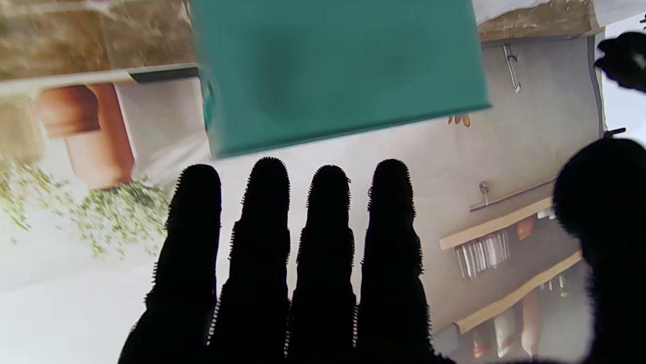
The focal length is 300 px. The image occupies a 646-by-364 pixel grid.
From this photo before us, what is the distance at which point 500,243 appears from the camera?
2.518 ft

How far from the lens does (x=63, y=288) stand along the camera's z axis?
43.3 cm

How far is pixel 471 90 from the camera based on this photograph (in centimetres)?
24.2

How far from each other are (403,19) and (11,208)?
0.547m

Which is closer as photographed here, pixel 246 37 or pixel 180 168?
pixel 246 37

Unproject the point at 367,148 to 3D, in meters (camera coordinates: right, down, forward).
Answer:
(0.093, -0.072, 0.638)

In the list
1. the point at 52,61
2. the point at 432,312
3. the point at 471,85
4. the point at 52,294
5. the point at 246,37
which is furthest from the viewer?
the point at 432,312

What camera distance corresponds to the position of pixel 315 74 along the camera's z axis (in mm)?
187

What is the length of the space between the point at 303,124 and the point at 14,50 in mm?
324

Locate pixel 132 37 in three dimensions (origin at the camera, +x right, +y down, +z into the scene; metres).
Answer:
(-0.204, -0.154, 0.313)

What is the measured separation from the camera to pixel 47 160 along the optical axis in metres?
0.415

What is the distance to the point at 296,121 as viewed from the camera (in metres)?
0.182

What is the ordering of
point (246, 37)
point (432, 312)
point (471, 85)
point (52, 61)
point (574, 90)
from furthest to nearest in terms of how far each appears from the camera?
1. point (574, 90)
2. point (432, 312)
3. point (52, 61)
4. point (471, 85)
5. point (246, 37)

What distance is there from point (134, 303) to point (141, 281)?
0.120 feet

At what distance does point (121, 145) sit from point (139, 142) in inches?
0.99

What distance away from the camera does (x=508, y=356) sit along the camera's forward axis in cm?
79.9

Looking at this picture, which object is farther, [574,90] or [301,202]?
[574,90]

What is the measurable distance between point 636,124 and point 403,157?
0.818m

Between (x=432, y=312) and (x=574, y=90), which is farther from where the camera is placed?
(x=574, y=90)

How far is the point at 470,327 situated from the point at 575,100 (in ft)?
2.336

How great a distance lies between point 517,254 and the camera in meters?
0.796

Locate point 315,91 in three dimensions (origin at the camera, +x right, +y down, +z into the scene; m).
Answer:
(-0.005, -0.056, 0.187)

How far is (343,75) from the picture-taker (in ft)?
0.639
